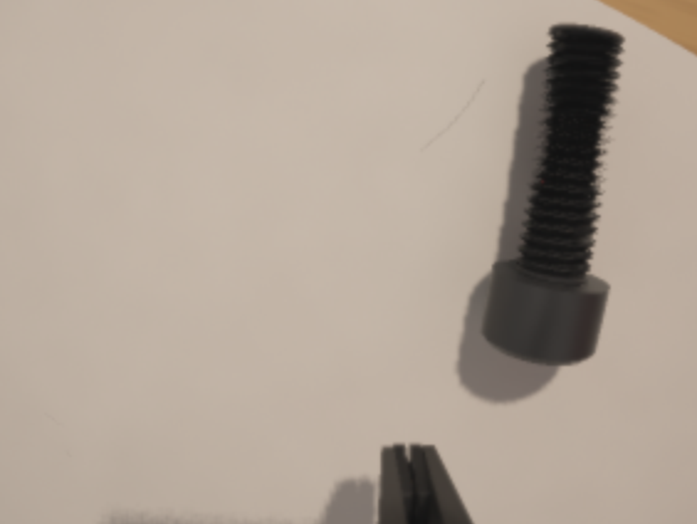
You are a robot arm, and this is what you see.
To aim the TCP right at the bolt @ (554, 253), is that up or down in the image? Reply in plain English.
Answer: I'd say up.
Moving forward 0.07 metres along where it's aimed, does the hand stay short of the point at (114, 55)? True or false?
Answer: False
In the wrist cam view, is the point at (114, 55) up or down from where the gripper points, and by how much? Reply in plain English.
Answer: 0.074 metres up relative to the gripper axis.
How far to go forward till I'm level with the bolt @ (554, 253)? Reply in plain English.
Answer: It's 0.020 metres.
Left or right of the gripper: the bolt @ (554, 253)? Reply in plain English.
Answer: right
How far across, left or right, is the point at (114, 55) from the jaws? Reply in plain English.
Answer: About 0.061 metres to the left, I think.
